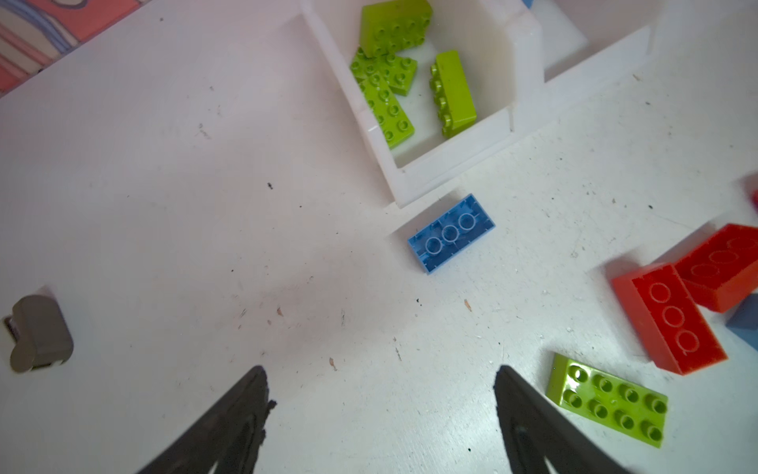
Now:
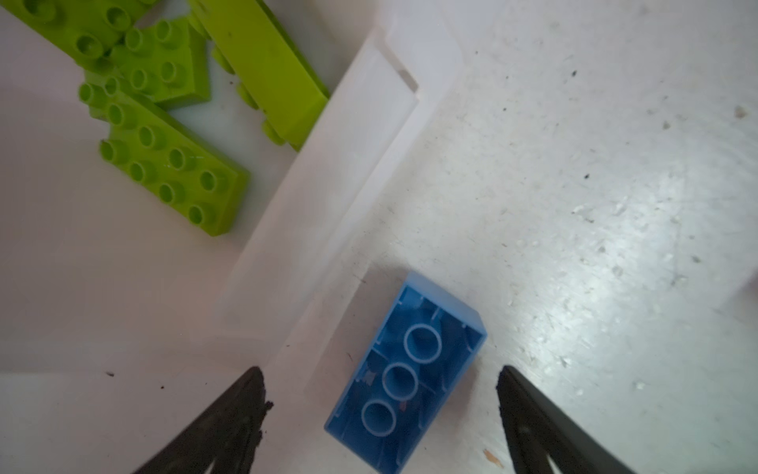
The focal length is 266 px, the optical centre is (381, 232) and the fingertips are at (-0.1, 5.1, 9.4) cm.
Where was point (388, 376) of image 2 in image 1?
[446, 229]
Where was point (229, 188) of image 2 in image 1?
[407, 134]
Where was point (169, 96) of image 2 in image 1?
[395, 85]
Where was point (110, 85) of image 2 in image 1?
[370, 68]
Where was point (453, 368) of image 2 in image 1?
[476, 234]
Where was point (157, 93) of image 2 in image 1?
[390, 81]
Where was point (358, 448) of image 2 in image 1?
[420, 253]
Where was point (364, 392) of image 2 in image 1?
[431, 232]
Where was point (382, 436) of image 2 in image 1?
[431, 254]
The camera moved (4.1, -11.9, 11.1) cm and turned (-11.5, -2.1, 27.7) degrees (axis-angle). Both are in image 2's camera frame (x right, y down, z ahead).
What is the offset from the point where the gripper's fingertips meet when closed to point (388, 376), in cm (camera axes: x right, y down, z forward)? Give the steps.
Match in image 1: (446, 229)
Lens distortion: small
Without the rotation = (446, 229) rotated by (11.5, 2.1, -27.7) degrees = (436, 143)
Parallax in y = 143 - 376 = -233 px
Pixels from centre = 143 - 232 = -89 px
Depth = (focal length * move down - pixels from centre * move ahead) / parallax = (266 * (-11.9) - (-89) * 11.1) / (-233) = (-3165.4 - (-987.9)) / (-233) = -2177.5 / (-233) = 9.3 cm
Right of the camera ≈ 0.3 cm
Down from the camera ≈ 4.8 cm
Offset = (right, down, depth) - fingertips = (0.3, 4.8, 9.3) - (-0.1, 5.1, 9.4) = (0.4, -0.3, -0.1) cm
Is that point where the fingertips would close? yes
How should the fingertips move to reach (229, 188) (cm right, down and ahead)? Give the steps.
Match in image 1: (407, 134)
Lens distortion: small
Without the rotation = (407, 134) rotated by (11.5, 2.1, -27.7) degrees = (352, 66)
Parallax in x = 352 - 229 = 123 px
Pixels from centre = 352 - 381 = -29 px
Depth = (focal length * move right - pixels from centre * move ahead) / parallax = (266 * 4.1 - (-29) * 11.1) / 123 = (1090.6 - (-321.9)) / 123 = 1412.5 / 123 = 11.5 cm
Right of the camera = (x - centre x) * depth / focal length = (229 - 381) * 11.5 / 266 = -6.6 cm
Down from the camera = (y - centre y) * depth / focal length = (188 - 232) * 11.5 / 266 = -1.9 cm
Offset = (right, down, depth) - fingertips = (-6.6, -1.9, 11.5) - (-0.1, 5.1, 9.4) = (-6.5, -7.0, 2.1) cm
Is that point where the fingertips would close? no
